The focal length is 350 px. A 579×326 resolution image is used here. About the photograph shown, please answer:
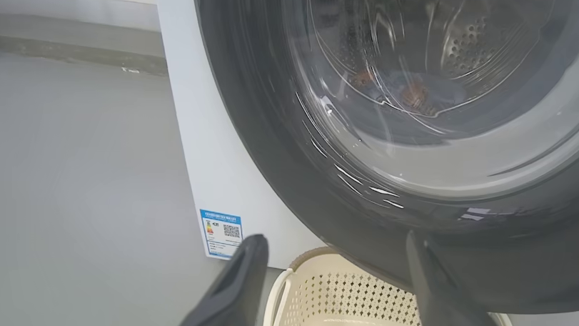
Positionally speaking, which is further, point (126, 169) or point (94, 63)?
point (94, 63)

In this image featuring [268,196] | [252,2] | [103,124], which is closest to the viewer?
[252,2]

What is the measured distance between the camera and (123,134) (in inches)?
37.95

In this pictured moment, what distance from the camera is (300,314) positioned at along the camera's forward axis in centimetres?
51.3

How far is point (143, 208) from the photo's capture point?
746mm

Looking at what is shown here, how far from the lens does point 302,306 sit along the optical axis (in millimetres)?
510

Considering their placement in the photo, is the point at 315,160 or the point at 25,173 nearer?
the point at 315,160

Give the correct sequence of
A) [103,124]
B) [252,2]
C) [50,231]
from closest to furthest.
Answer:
[252,2], [50,231], [103,124]

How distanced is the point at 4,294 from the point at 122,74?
83.0 cm

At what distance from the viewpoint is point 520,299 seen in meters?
0.252

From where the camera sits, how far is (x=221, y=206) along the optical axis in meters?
0.537

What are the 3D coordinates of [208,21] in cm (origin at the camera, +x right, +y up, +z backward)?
(-7.7, 13.8, -36.1)

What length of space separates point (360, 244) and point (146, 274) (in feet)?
1.335

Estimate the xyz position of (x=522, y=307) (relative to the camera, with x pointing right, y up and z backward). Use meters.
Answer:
(0.188, -0.118, -0.250)

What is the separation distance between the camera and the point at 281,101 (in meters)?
0.395

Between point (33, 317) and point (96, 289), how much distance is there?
0.085 metres

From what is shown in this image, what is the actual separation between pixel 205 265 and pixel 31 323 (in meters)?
0.247

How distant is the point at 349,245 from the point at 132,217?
20.02 inches

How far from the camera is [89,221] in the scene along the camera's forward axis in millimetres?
712

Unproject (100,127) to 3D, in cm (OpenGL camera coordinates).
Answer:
(-48.6, 9.0, -99.3)

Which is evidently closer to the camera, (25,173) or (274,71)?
(274,71)

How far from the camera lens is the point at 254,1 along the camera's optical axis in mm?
356

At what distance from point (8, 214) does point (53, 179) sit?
0.367 feet
